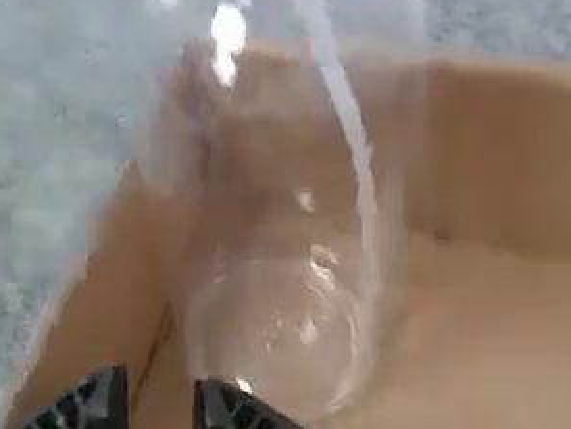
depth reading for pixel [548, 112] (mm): 167
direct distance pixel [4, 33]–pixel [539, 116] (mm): 164
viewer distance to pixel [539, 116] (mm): 169
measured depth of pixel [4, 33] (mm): 257
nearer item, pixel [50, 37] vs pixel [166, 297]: pixel [166, 297]
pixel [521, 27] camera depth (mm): 254
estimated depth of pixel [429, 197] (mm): 194
